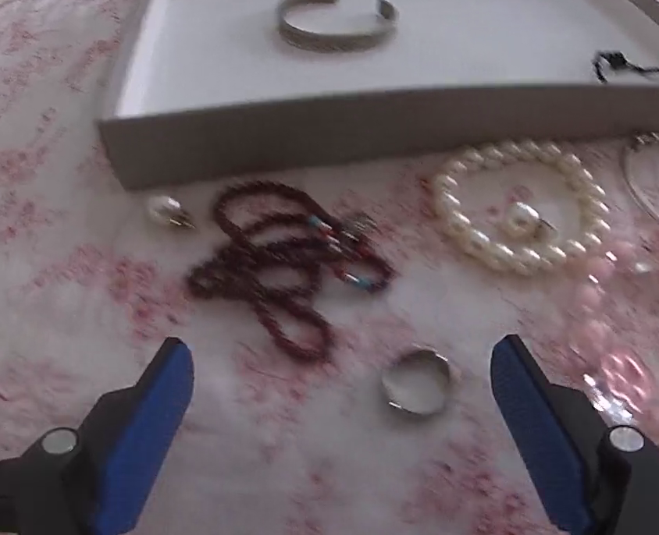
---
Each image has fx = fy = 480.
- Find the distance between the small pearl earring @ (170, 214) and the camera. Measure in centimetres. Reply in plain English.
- Roughly 16.1 centimeters.
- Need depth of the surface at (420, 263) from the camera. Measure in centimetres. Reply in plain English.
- That's 15.8 centimeters.
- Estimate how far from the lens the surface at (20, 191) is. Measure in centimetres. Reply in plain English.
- Maybe 17.6 centimeters.
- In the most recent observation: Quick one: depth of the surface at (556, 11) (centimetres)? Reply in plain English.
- Roughly 26.8 centimeters.
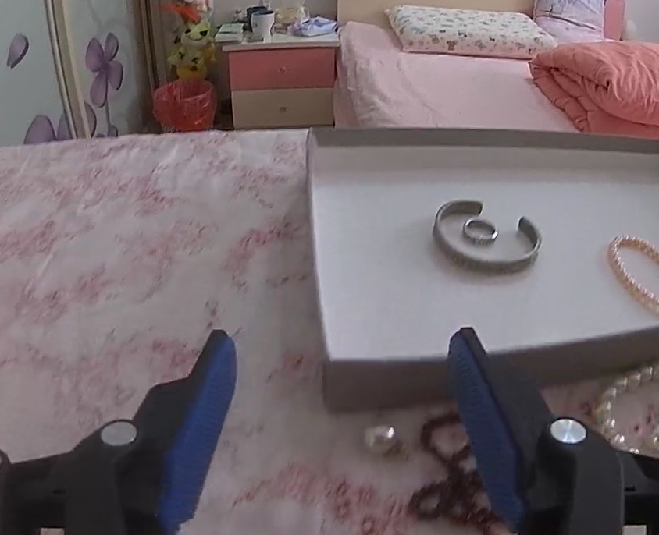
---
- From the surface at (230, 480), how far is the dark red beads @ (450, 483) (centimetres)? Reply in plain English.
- The distance is about 8.3 centimeters.
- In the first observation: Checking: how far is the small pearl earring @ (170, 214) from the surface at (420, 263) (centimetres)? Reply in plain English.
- Close to 8.7 centimeters.
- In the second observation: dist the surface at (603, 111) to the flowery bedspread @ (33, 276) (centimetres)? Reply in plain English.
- That's roughly 131.2 centimeters.
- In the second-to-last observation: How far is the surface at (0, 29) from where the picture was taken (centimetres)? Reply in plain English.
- Depth: 27.3 centimeters.
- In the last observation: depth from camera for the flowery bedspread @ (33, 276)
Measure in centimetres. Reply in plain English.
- 25.5 centimeters or so.
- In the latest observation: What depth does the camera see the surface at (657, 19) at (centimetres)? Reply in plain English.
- Maybe 196.3 centimeters.
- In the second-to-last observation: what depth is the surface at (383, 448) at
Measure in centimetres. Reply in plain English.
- I'd estimate 12.4 centimeters.
